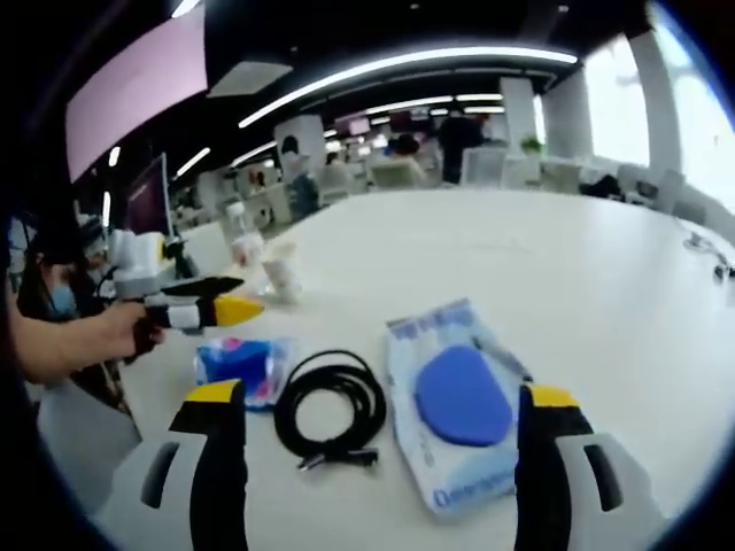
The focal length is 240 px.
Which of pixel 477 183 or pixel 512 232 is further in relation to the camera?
pixel 477 183

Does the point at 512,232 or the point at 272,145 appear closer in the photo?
the point at 512,232

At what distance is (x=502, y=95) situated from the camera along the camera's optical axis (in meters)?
3.566

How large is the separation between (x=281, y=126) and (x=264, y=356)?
239.66 inches

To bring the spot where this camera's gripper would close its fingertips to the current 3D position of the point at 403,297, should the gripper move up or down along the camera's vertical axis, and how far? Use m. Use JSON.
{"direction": "up", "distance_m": 0.030}

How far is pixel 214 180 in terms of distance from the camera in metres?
4.338

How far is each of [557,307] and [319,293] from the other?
0.367 metres

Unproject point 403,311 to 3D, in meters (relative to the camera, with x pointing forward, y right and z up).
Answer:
(0.322, 0.034, -0.042)

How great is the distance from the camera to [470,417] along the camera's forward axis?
162 millimetres

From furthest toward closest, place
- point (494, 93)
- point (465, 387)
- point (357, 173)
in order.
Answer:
point (494, 93)
point (357, 173)
point (465, 387)

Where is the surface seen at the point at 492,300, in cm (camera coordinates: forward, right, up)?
(30.5, 15.4, -2.7)

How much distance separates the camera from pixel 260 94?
3.092 metres

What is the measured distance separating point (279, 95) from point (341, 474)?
16.310 feet

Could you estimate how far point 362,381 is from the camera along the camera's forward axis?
0.229 m

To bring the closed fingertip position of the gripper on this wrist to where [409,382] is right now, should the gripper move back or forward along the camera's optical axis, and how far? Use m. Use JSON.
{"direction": "forward", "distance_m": 0.082}

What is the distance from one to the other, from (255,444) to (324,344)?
150 mm

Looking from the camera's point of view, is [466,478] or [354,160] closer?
[466,478]

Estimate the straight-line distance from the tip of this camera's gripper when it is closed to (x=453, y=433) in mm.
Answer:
82

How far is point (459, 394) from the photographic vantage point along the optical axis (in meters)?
0.184

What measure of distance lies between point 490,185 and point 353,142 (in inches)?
90.36

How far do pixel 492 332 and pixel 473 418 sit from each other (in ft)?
0.346

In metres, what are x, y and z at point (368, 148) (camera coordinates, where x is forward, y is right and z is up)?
(3.292, -0.153, 1.986)

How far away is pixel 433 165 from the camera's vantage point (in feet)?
9.149

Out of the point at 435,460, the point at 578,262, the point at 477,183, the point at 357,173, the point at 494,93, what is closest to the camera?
the point at 435,460

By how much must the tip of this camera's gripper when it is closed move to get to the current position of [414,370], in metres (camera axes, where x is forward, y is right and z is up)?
(0.096, 0.023, -0.032)

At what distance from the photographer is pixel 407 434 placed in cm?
15.8

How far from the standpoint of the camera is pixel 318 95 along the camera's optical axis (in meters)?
4.127
